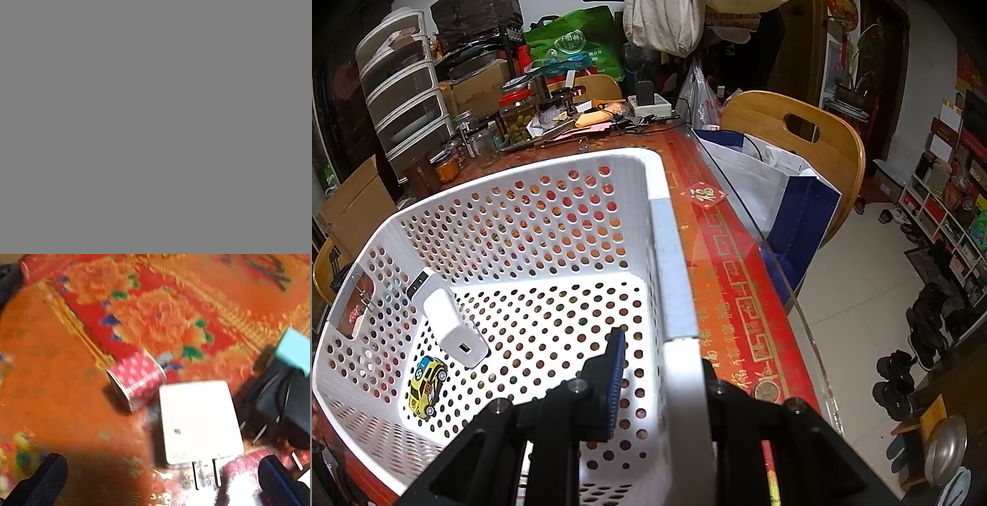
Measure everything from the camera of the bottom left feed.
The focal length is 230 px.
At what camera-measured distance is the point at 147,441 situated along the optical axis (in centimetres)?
15.5

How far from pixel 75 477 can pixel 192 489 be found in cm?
8.1

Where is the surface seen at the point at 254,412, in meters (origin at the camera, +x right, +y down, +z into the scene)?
(0.064, 0.020, 0.135)

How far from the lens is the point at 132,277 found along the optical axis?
0.813 ft

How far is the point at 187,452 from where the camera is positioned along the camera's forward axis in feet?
0.400

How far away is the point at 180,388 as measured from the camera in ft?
0.456

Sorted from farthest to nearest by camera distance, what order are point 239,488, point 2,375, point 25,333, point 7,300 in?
point 7,300 > point 25,333 > point 2,375 > point 239,488

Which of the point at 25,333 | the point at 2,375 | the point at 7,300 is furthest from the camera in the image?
the point at 7,300

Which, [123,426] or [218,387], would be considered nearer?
[218,387]

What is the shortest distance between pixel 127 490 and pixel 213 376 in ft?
0.362

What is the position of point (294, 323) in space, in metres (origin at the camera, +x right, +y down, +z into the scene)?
(0.158, -0.066, 0.219)

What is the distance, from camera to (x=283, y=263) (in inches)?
11.53

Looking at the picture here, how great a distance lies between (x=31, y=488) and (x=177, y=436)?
0.082 m

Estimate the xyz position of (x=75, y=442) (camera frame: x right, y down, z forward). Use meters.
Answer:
(-0.058, 0.045, 0.154)

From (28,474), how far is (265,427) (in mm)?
173

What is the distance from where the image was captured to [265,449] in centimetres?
15.1

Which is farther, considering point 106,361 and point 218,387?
point 106,361

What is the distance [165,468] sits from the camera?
0.146 m

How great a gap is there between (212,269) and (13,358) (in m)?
0.253

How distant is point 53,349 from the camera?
0.640ft

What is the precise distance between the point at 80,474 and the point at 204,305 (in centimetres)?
19.5

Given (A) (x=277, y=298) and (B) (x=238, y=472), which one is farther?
(A) (x=277, y=298)

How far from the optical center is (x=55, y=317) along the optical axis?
0.710ft
